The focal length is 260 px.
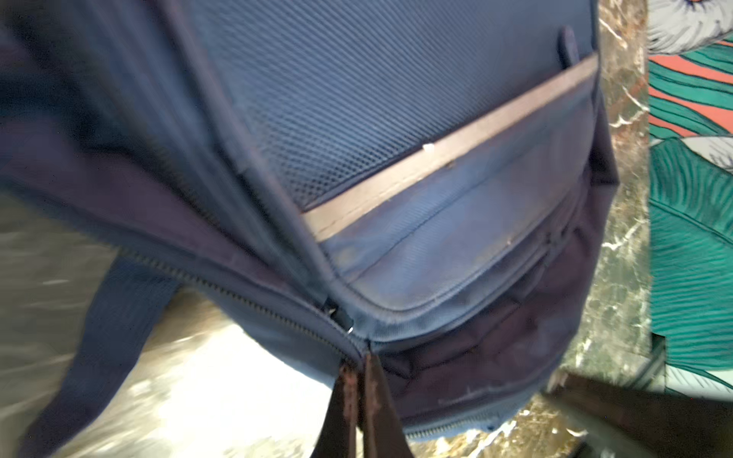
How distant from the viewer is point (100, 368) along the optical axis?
0.10 m

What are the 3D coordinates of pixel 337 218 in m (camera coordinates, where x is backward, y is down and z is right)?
(-0.083, -0.001, -0.007)

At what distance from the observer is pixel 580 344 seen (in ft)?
1.07

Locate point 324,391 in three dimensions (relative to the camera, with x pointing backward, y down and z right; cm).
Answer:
(-15.6, 9.6, -2.2)

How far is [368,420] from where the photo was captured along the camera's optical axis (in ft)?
0.22

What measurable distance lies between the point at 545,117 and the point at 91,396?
24.8 centimetres

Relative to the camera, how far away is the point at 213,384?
127 mm

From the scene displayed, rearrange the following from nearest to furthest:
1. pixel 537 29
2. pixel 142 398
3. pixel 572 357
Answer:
1. pixel 142 398
2. pixel 537 29
3. pixel 572 357

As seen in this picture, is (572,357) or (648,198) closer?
(572,357)

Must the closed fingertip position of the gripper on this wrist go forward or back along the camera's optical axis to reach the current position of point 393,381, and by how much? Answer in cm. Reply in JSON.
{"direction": "forward", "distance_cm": 4.9}

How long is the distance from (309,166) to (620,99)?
52.2 centimetres

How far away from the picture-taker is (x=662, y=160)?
48.3 centimetres

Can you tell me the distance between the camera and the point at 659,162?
0.48m

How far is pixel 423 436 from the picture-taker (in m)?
0.13

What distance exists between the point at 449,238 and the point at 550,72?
11.5 centimetres

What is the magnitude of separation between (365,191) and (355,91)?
0.097 ft

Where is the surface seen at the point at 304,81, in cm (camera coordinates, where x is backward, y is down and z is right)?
(-7.3, -3.7, -1.6)

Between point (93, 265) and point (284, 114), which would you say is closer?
point (284, 114)

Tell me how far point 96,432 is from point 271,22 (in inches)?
6.34

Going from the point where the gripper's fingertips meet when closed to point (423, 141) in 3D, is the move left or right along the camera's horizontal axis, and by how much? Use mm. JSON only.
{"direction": "right", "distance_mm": 24}

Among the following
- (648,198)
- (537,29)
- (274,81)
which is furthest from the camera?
(648,198)

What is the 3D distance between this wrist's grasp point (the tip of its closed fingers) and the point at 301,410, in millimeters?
81

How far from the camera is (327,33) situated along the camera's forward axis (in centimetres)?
7.4

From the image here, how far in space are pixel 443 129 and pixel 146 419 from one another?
0.17 metres

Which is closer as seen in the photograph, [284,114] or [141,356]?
[284,114]

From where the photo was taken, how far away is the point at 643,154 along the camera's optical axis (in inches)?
17.04

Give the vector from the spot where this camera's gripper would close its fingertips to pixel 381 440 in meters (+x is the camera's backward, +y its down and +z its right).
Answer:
(0.034, -0.002, 0.005)
